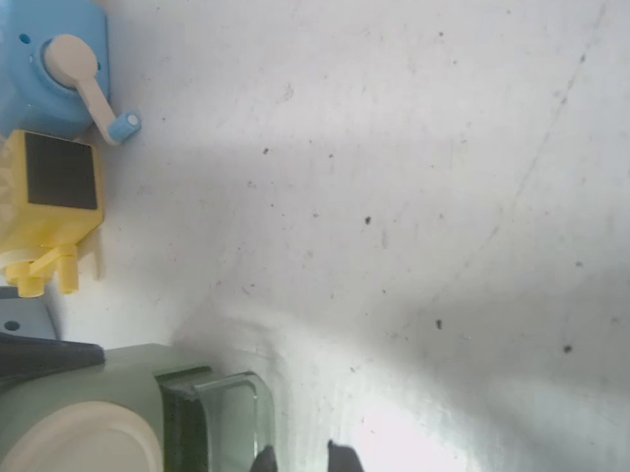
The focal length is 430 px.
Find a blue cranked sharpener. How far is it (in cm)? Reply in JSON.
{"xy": [47, 46], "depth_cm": 23.6}
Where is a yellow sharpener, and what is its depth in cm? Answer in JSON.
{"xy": [43, 172], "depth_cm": 23.1}
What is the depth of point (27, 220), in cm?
22.5
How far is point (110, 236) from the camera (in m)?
0.238
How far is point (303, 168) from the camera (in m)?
0.153
